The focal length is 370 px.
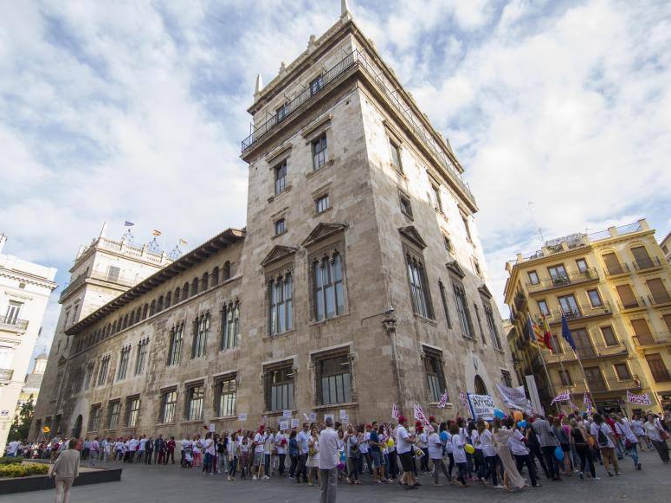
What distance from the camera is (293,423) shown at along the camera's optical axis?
1599 centimetres

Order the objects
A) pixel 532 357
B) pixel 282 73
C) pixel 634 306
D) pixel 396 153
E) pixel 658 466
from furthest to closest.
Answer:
pixel 532 357, pixel 634 306, pixel 282 73, pixel 396 153, pixel 658 466

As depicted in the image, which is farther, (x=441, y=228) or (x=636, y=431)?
(x=441, y=228)

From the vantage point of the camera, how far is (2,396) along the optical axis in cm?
3066

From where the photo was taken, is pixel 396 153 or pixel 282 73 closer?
pixel 396 153

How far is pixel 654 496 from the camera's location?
7.44 metres

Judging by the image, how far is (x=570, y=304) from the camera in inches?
1464

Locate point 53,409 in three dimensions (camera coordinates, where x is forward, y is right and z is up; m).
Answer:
(37.81, -28.60, -16.03)

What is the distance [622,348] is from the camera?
32877 mm

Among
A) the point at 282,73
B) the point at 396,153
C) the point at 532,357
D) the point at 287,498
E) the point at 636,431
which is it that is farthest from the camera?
the point at 532,357

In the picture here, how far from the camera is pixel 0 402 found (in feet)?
99.9

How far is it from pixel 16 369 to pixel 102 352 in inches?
261

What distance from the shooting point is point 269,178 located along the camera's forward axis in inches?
966

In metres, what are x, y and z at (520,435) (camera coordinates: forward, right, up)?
(9.64, 4.76, -4.74)

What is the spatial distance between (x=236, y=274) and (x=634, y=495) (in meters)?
20.1

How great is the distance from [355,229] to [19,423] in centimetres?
6562

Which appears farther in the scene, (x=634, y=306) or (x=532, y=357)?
(x=532, y=357)

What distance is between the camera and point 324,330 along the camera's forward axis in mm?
16625

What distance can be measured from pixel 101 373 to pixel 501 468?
3417 cm

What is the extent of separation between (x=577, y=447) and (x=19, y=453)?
128 ft

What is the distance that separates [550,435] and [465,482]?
8.59ft

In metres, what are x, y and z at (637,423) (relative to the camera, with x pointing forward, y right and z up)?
(16.44, 13.23, -7.54)

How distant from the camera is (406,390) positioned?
1371 centimetres
